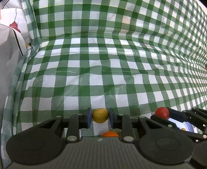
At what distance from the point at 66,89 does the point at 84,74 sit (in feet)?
0.202

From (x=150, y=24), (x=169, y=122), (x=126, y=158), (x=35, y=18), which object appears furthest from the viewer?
(x=150, y=24)

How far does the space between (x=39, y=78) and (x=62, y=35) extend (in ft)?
0.639

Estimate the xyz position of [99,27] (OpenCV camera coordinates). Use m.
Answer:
(-0.004, -0.216, 0.310)

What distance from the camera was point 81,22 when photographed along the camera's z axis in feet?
0.917

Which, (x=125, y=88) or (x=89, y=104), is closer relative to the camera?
(x=89, y=104)

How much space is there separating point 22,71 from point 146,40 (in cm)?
49.8

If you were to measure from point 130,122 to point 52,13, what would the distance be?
36.5 centimetres

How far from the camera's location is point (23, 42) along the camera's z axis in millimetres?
199

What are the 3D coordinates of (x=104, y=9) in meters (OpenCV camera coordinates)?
(0.012, -0.266, 0.258)

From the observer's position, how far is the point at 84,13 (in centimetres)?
25.6

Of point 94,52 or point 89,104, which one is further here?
point 94,52

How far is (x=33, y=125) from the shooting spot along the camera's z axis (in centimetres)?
15.8

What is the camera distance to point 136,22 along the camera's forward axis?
0.307m

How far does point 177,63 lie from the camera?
356mm

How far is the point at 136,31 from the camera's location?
1.106ft

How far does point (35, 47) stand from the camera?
0.821 feet

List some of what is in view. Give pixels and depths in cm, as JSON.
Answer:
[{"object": "yellow fruit", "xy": [100, 115], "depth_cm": 13.9}, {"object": "orange fruit", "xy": [109, 133], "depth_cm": 16.7}, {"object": "checked counter", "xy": [103, 72], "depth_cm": 25.9}]
